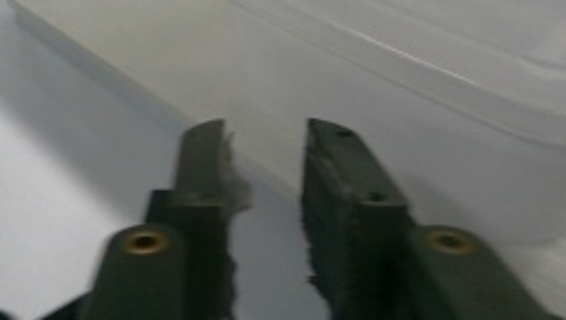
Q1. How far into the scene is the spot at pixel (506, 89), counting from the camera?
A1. 106 mm from the camera.

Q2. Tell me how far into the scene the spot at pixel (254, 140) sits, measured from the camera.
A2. Close to 181 mm.

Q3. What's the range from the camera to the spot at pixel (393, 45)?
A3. 116 mm from the camera.

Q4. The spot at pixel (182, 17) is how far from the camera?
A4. Its depth is about 222 mm.

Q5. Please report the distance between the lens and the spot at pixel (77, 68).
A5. Close to 227 mm.

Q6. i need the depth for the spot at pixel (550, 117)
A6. 103 mm or so.

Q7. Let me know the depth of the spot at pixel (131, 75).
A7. Looks like 202 mm.

